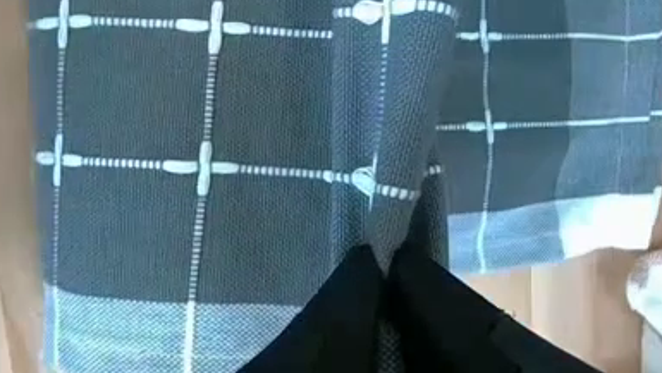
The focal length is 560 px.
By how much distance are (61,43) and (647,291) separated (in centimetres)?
22.2

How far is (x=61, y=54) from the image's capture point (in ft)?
0.43

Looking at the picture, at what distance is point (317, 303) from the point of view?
0.08 m

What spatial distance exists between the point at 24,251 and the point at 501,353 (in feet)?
0.44

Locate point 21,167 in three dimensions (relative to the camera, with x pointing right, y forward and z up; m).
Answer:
(-0.082, 0.148, 0.005)

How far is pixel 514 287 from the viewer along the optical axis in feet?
0.68

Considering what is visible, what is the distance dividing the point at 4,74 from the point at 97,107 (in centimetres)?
3.2

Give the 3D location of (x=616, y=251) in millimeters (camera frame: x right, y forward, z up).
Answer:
(111, 216, -25)

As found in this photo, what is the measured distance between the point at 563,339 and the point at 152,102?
0.580 ft

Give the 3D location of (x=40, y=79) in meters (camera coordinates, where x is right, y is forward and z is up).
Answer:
(-0.071, 0.135, 0.026)

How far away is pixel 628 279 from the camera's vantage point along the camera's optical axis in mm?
223

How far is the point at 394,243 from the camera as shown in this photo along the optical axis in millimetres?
101

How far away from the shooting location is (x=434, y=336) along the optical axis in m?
0.07

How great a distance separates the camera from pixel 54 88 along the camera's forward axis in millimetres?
134

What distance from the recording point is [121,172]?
0.440 feet

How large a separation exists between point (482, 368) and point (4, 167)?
0.14 metres

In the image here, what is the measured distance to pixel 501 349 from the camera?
64 mm
